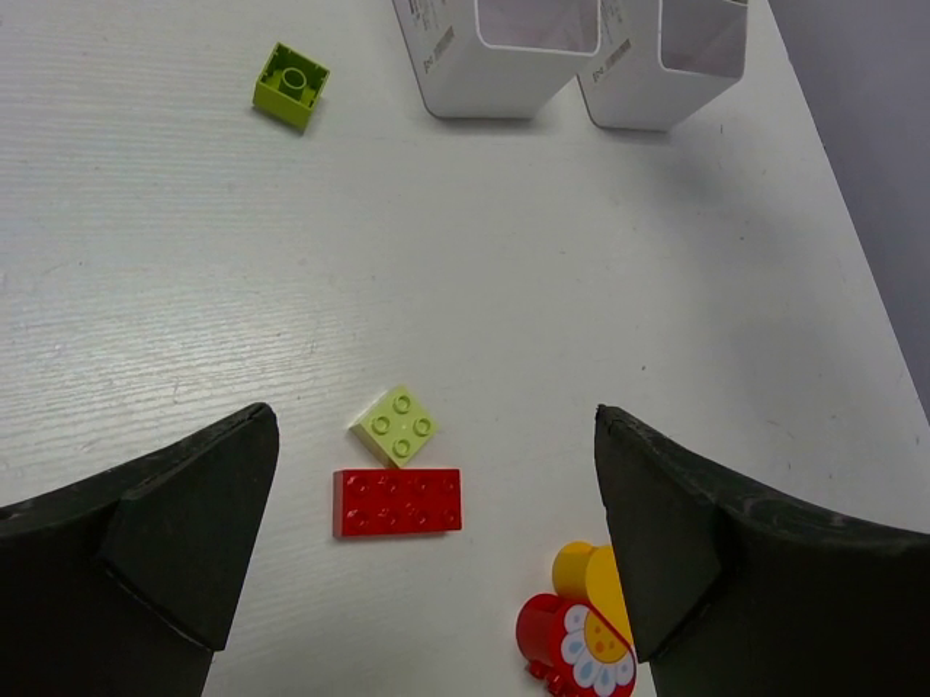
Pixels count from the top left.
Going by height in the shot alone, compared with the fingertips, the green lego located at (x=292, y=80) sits higher.
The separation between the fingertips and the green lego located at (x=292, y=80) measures 25.8 cm.
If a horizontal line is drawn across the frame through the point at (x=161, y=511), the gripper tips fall above it.
